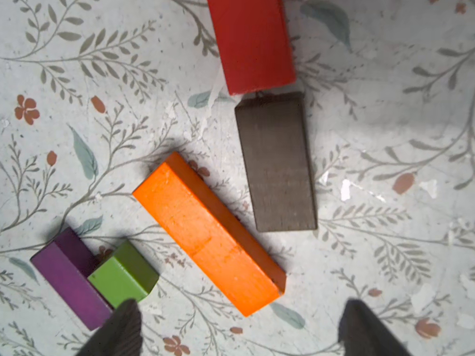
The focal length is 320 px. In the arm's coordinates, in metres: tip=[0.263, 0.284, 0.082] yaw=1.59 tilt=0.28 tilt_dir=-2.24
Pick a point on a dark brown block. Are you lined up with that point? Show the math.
Dark brown block: pixel (270, 117)
Where the gripper would land: (276, 214)
Offset right in the picture: about -0.003 m
Offset up in the picture: about 0.045 m
Picture right, in the arm's axes = (cos(yaw), sin(yaw)) = (cos(1.59), sin(1.59)) = (-0.019, 1.000)
Picture up, in the arm's axes = (-sin(yaw), cos(yaw)) = (-1.000, -0.019)
Move = offset right * picture right + offset up * picture up = -0.003 * (-0.019, 1.000) + 0.045 * (-1.000, -0.019) = (-0.045, -0.004) m
Target = tip + move = (0.263, 0.284) + (-0.045, -0.004) = (0.218, 0.280) m
Length of the move = sqrt((-0.045)^2 + (-0.004)^2) = 0.045 m
Lined up (within 0.02 m)? 0.045 >= 0.02, so no
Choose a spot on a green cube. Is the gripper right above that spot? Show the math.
Green cube: pixel (126, 278)
Where the gripper would land: (276, 214)
Offset right in the picture: about -0.087 m
Offset up in the picture: about -0.051 m
Picture right, in the arm's axes = (cos(yaw), sin(yaw)) = (cos(1.59), sin(1.59)) = (-0.019, 1.000)
Picture up, in the arm's axes = (-sin(yaw), cos(yaw)) = (-1.000, -0.019)
Move = offset right * picture right + offset up * picture up = -0.087 * (-0.019, 1.000) + (-0.051) * (-1.000, -0.019) = (0.053, -0.086) m
Target = tip + move = (0.263, 0.284) + (0.053, -0.086) = (0.316, 0.198) m
Length of the move = sqrt(0.053^2 + (-0.086)^2) = 0.101 m
Lined up (within 0.02 m)? 0.101 >= 0.02, so no
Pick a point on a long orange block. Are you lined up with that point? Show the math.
Long orange block: pixel (176, 197)
Where the gripper would land: (276, 214)
Offset right in the picture: about -0.051 m
Offset up in the picture: about 0.003 m
Picture right, in the arm's axes = (cos(yaw), sin(yaw)) = (cos(1.59), sin(1.59)) = (-0.019, 1.000)
Picture up, in the arm's axes = (-sin(yaw), cos(yaw)) = (-1.000, -0.019)
Move = offset right * picture right + offset up * picture up = -0.051 * (-0.019, 1.000) + 0.003 * (-1.000, -0.019) = (-0.002, -0.051) m
Target = tip + move = (0.263, 0.284) + (-0.002, -0.051) = (0.261, 0.233) m
Length of the move = sqrt((-0.002)^2 + (-0.051)^2) = 0.051 m
Lined up (within 0.02 m)? 0.051 >= 0.02, so no
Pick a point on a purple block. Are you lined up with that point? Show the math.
Purple block: pixel (63, 262)
Where the gripper would land: (276, 214)
Offset right in the picture: about -0.129 m
Offset up in the picture: about -0.048 m
Picture right, in the arm's axes = (cos(yaw), sin(yaw)) = (cos(1.59), sin(1.59)) = (-0.019, 1.000)
Picture up, in the arm's axes = (-sin(yaw), cos(yaw)) = (-1.000, -0.019)
Move = offset right * picture right + offset up * picture up = -0.129 * (-0.019, 1.000) + (-0.048) * (-1.000, -0.019) = (0.050, -0.128) m
Target = tip + move = (0.263, 0.284) + (0.050, -0.128) = (0.313, 0.156) m
Length of the move = sqrt(0.050^2 + (-0.128)^2) = 0.137 m
Lined up (within 0.02 m)? 0.137 >= 0.02, so no
